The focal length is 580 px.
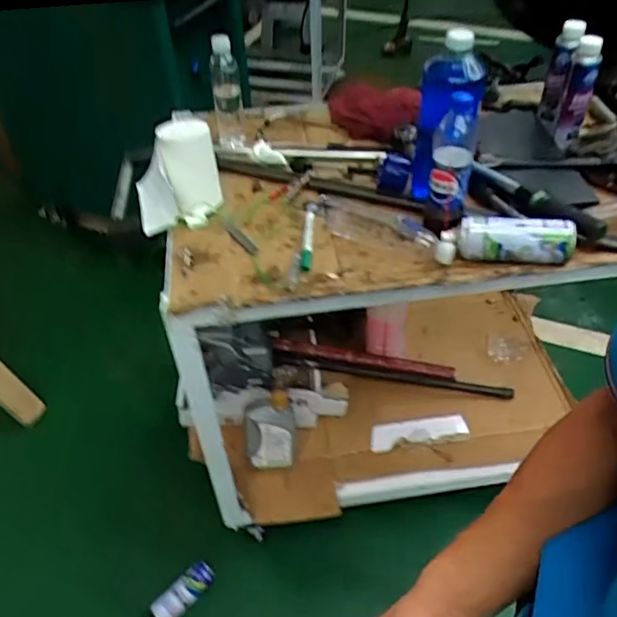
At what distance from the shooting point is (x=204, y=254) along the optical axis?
92.7 centimetres

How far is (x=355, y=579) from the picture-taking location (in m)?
1.336

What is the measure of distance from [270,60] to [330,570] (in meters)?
1.713

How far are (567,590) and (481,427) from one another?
3.594 ft

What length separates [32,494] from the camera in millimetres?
1825

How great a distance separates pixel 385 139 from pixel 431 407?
69.5 cm

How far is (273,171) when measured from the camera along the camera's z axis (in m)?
1.037

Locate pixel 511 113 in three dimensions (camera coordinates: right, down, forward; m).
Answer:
(0.402, -0.386, 1.151)

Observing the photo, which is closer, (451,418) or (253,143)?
(253,143)

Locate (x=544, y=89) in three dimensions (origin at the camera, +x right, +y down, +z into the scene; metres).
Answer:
(0.446, -0.414, 1.098)

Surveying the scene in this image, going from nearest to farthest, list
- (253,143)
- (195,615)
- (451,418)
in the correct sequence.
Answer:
(253,143)
(195,615)
(451,418)

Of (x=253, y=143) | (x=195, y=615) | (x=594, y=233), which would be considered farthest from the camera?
(x=195, y=615)

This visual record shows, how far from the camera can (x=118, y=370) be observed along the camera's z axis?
186.8 cm

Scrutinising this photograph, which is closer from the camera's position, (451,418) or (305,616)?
(305,616)

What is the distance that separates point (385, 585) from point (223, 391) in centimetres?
58.3

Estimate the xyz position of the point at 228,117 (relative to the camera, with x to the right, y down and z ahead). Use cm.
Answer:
(-14.4, -34.7, 105.4)

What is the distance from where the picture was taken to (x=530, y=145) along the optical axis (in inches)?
43.81

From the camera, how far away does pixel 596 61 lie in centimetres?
98.6

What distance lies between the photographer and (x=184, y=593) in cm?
128.8

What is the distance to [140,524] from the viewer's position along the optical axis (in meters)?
1.821

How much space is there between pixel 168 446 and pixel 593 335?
4.611 feet

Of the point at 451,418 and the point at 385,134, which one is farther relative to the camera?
the point at 451,418

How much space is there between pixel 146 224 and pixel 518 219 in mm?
583
